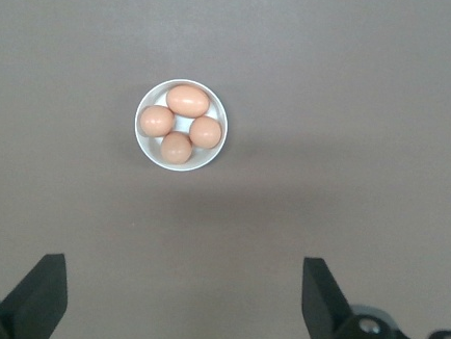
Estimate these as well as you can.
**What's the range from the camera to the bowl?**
Roughly 0.532 meters

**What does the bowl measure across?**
Roughly 0.120 meters

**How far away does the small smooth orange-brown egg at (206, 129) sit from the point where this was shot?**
Roughly 0.517 meters

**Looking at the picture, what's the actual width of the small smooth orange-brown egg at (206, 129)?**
Roughly 0.041 meters

